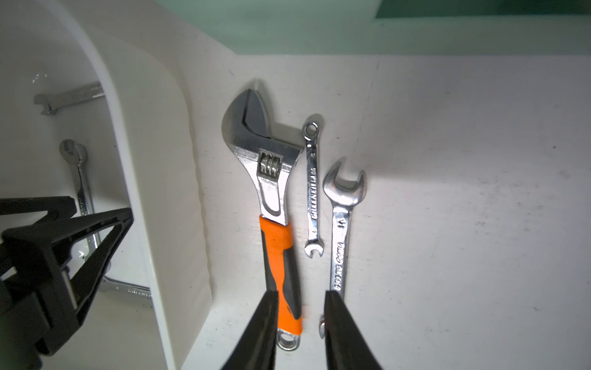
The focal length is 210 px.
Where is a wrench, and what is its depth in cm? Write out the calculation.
Pixel: (310, 130)
Edges: (311, 121), (313, 250)
Span in the image = √((313 - 311)² + (250 - 121)²) = 129 px
True span ≈ 9.1 cm
Depth = focal length · true span / span in the image = 210 · 9.1 / 129 = 14.8 cm
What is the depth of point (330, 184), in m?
0.144
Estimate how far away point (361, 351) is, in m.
0.062
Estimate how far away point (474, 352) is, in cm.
16.9
